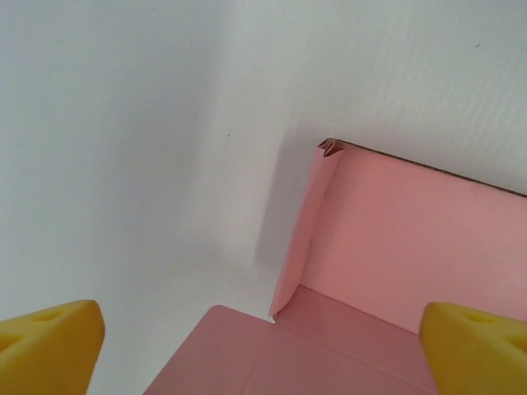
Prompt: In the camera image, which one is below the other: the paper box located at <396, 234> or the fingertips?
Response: the fingertips

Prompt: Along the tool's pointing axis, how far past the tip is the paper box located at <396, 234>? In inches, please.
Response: 3.5 inches

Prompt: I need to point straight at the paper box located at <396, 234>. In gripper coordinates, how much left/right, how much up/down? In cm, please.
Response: right by 7.4 centimetres, down by 2.8 centimetres

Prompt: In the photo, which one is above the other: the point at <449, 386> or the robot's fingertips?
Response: the robot's fingertips

